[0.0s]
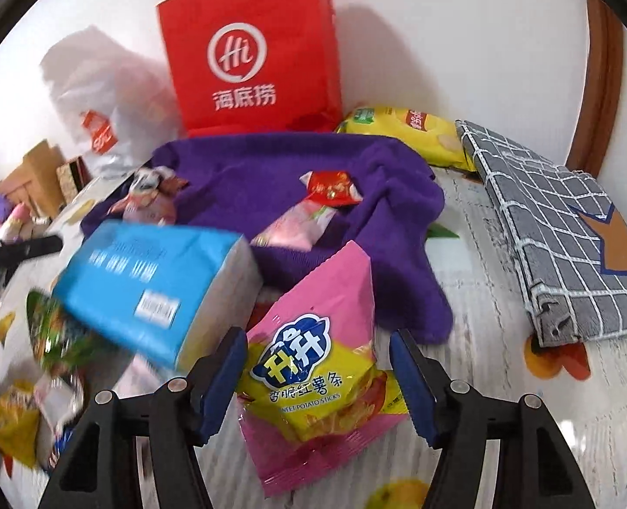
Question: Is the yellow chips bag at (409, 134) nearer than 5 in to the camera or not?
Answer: No

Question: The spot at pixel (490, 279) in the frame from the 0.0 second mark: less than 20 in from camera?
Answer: Yes

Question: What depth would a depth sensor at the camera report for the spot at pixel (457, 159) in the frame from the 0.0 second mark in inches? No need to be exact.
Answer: 11

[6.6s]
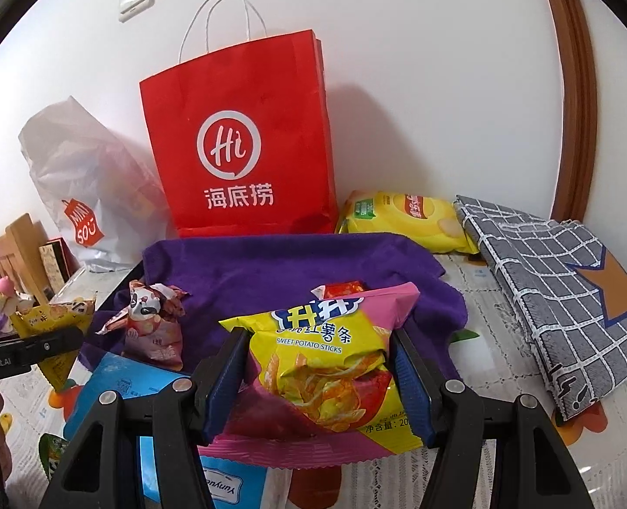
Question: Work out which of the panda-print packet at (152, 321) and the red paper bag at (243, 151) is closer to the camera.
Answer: panda-print packet

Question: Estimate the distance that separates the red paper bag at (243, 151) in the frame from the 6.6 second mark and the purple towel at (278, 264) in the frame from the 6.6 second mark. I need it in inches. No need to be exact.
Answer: 6

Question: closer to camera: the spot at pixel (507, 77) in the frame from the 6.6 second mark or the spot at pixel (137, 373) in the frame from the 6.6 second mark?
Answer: spot at pixel (137, 373) in the frame from the 6.6 second mark

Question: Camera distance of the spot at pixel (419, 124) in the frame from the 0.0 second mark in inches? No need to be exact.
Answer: 12

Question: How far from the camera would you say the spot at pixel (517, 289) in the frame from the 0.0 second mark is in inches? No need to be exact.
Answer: 7

